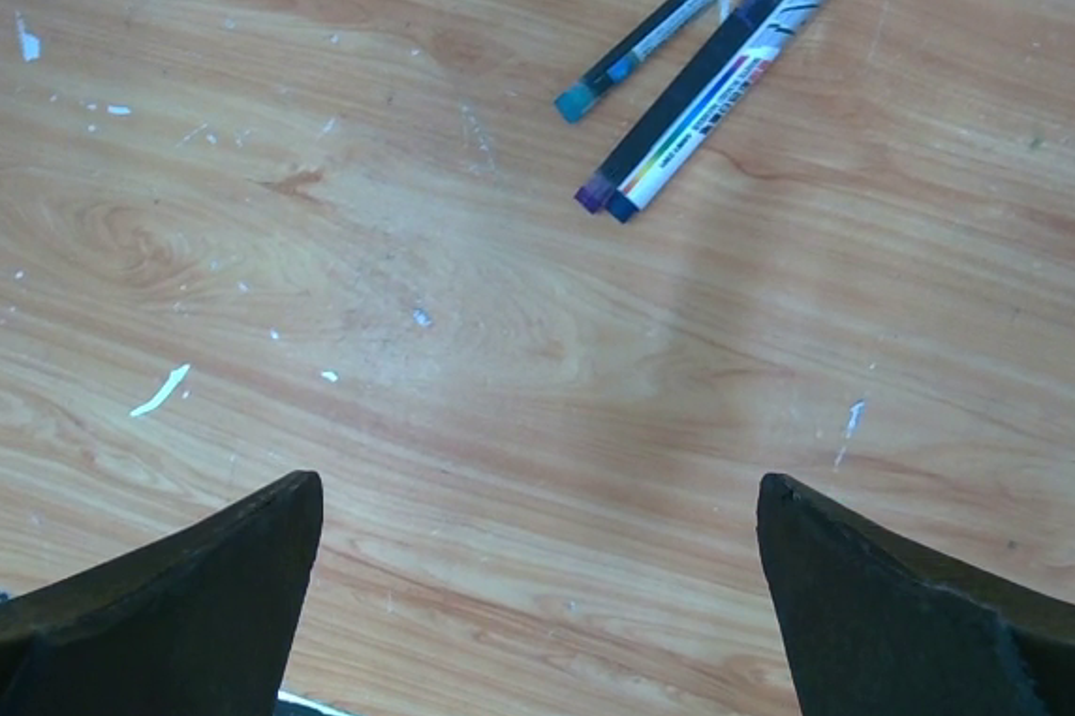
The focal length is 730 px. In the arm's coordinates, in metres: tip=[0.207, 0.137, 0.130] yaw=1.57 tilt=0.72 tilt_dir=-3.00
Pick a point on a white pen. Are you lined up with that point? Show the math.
White pen: pixel (752, 64)
Where the gripper would land if it went straight down: (564, 395)
Offset right in the picture: about 0.060 m
Offset up in the picture: about 0.110 m
Picture right, in the arm's axes = (cos(yaw), sin(yaw)) = (cos(1.57), sin(1.57)) = (0.001, 1.000)
Picture up, in the arm's axes = (-sin(yaw), cos(yaw)) = (-1.000, 0.001)
Move = offset right * picture right + offset up * picture up = 0.060 * (0.001, 1.000) + 0.110 * (-1.000, 0.001) = (-0.110, 0.060) m
New position = tip + move = (0.207, 0.137) + (-0.110, 0.060) = (0.097, 0.197) m
Length of the move = sqrt((-0.110)^2 + 0.060^2) = 0.125 m
Lined up (within 0.02 m)? 0.125 >= 0.02, so no
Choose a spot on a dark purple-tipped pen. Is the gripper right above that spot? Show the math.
Dark purple-tipped pen: pixel (696, 89)
Where the gripper would land if it went straight down: (564, 395)
Offset right in the picture: about 0.043 m
Offset up in the picture: about 0.103 m
Picture right, in the arm's axes = (cos(yaw), sin(yaw)) = (cos(1.57), sin(1.57)) = (0.001, 1.000)
Picture up, in the arm's axes = (-sin(yaw), cos(yaw)) = (-1.000, 0.001)
Move = offset right * picture right + offset up * picture up = 0.043 * (0.001, 1.000) + 0.103 * (-1.000, 0.001) = (-0.103, 0.043) m
New position = tip + move = (0.207, 0.137) + (-0.103, 0.043) = (0.104, 0.180) m
Length of the move = sqrt((-0.103)^2 + 0.043^2) = 0.112 m
Lined up (within 0.02 m)? 0.112 >= 0.02, so no
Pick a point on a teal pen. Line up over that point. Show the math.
Teal pen: pixel (660, 36)
Where the gripper would land if it went straight down: (564, 395)
Offset right in the picture: about 0.031 m
Offset up in the picture: about 0.119 m
Picture right, in the arm's axes = (cos(yaw), sin(yaw)) = (cos(1.57), sin(1.57)) = (0.001, 1.000)
Picture up, in the arm's axes = (-sin(yaw), cos(yaw)) = (-1.000, 0.001)
Move = offset right * picture right + offset up * picture up = 0.031 * (0.001, 1.000) + 0.119 * (-1.000, 0.001) = (-0.119, 0.031) m
New position = tip + move = (0.207, 0.137) + (-0.119, 0.031) = (0.088, 0.168) m
Length of the move = sqrt((-0.119)^2 + 0.031^2) = 0.123 m
Lined up to begin with (within 0.02 m)? 0.123 >= 0.02, so no
